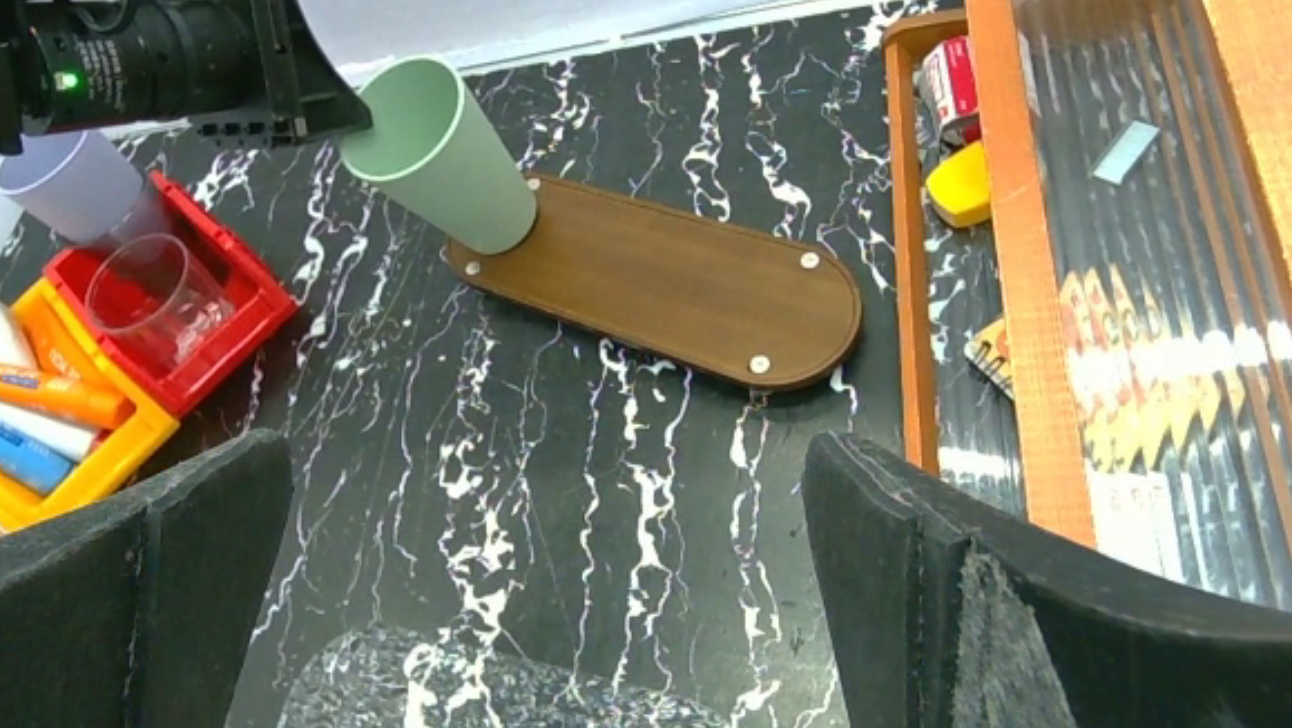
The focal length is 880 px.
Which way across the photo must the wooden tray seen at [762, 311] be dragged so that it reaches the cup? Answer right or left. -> left
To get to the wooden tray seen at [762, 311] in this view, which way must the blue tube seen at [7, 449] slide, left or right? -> right
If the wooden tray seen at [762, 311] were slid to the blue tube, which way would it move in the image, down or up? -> down
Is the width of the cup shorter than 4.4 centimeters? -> no
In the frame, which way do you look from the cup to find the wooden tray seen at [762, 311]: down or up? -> down
